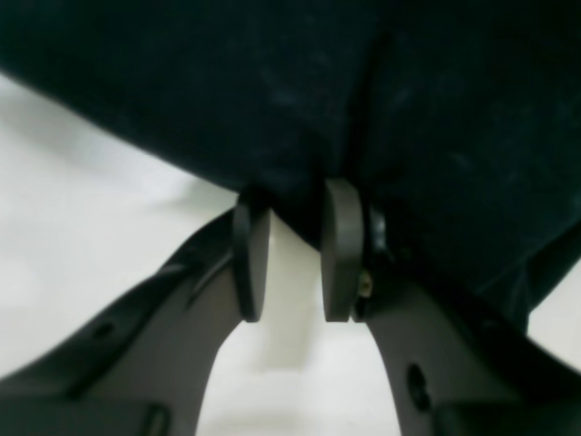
Operator: closer to camera: the surface at (67, 315) or the surface at (179, 348)?
Robot: surface at (179, 348)
Operator: What is the true 3D distance from the surface at (67, 315) to the surface at (179, 348), in cm? Number only.
Robot: 8.1
Operator: How far do you reckon the surface at (262, 100) is from the surface at (439, 345), in cm? Number only.
Robot: 8.5
Operator: Between the surface at (82, 293) and the surface at (206, 244), how far is it, in cm? Number only.
Robot: 6.9
Operator: Depth reading at the surface at (262, 100), in cm? Number only.
Robot: 10.6
